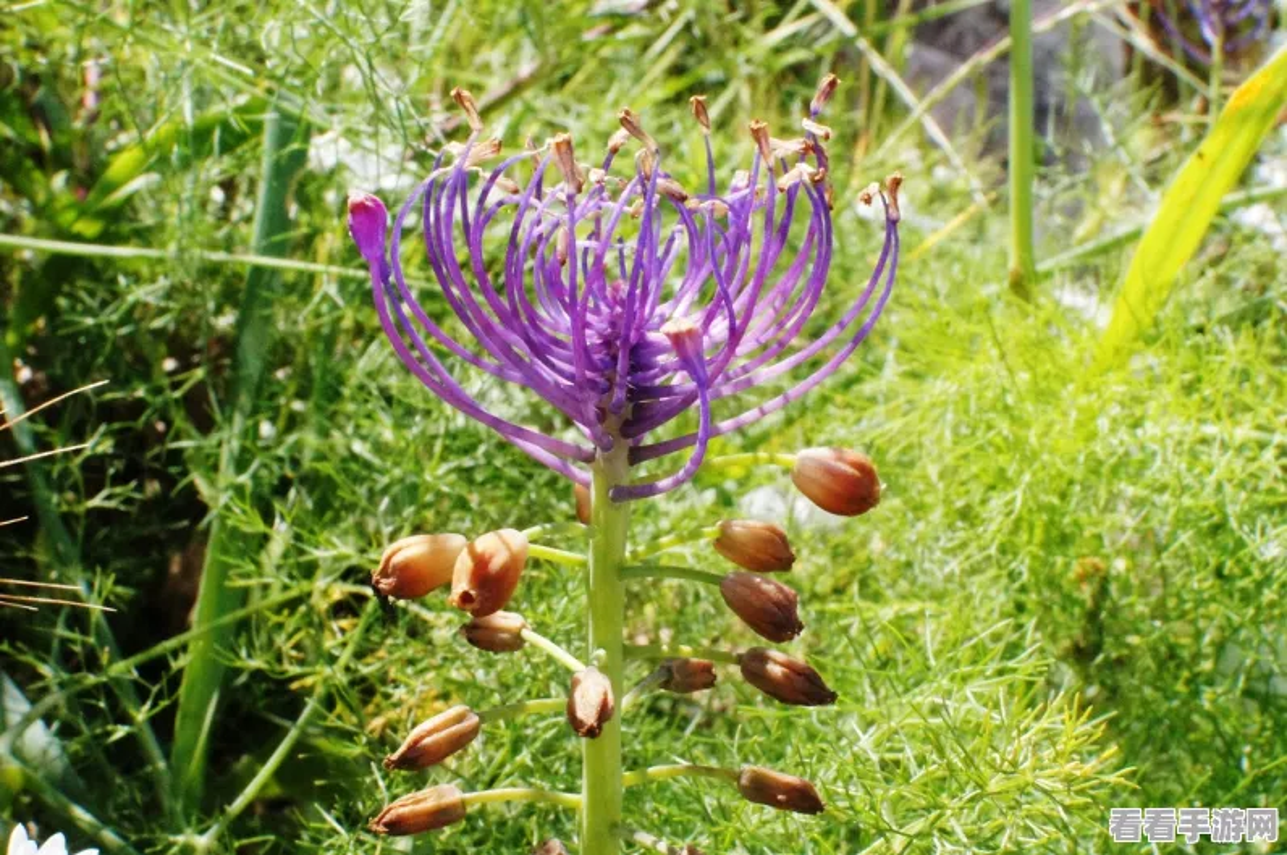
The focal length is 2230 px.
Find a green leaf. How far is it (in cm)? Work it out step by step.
Location: (157, 146)
Endpoints: (59, 222), (262, 101)
Span in pixels = √((262 - 59)² + (222 - 101)²) = 236 px
Physical span ≈ 2.7 cm
Distance = focal length × physical span / span in pixels = 2230 × 2.7 / 236 = 25.5 cm
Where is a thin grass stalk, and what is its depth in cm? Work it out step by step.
Location: (230, 461)
Endpoints: (181, 805), (288, 117)
Span in pixels = √((288 - 181)² + (805 - 117)²) = 696 px
Physical span ≈ 7.4 cm
Distance = focal length × physical span / span in pixels = 2230 × 7.4 / 696 = 23.7 cm
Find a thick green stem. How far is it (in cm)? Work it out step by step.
Location: (607, 657)
Endpoints: (600, 854), (620, 443)
Span in pixels = √((620 - 600)² + (854 - 443)²) = 411 px
Physical span ≈ 3.2 cm
Distance = focal length × physical span / span in pixels = 2230 × 3.2 / 411 = 17.4 cm
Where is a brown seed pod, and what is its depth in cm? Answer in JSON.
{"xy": [421, 812], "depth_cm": 17.4}
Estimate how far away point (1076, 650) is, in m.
0.23
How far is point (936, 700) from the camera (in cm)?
19.9
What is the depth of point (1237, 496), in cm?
23.0
